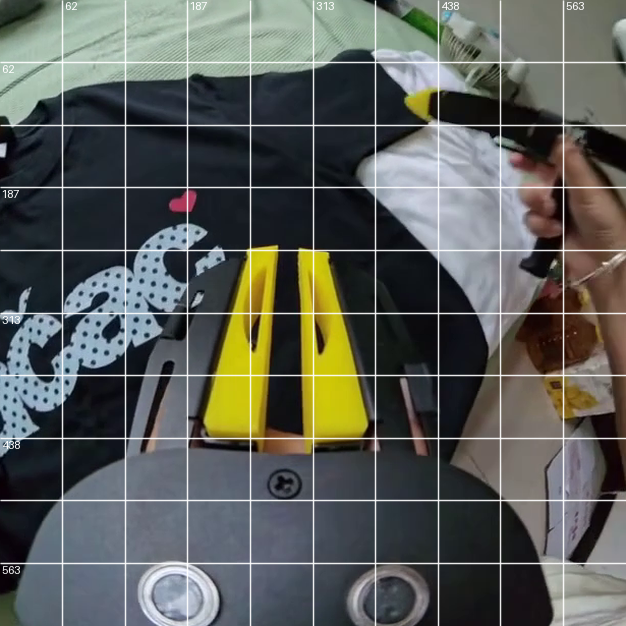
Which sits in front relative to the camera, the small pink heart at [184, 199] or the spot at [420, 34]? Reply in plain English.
The small pink heart at [184, 199], I think.
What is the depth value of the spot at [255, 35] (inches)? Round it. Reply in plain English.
I'd estimate 17 inches.
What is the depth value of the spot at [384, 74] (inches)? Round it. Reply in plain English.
It's about 12 inches away.
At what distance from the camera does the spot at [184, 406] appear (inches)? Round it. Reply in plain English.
The depth is 3 inches.
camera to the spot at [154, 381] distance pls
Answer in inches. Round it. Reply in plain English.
About 3 inches.
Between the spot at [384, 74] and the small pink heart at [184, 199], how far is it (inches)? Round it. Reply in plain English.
13 inches or so.
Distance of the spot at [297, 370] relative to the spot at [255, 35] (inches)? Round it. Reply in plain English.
27 inches
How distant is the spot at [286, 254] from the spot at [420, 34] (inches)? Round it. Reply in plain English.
It's about 48 inches.
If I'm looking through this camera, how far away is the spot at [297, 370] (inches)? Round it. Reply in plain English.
Roughly 12 inches from the viewpoint.
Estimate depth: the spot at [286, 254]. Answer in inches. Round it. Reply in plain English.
Maybe 12 inches.
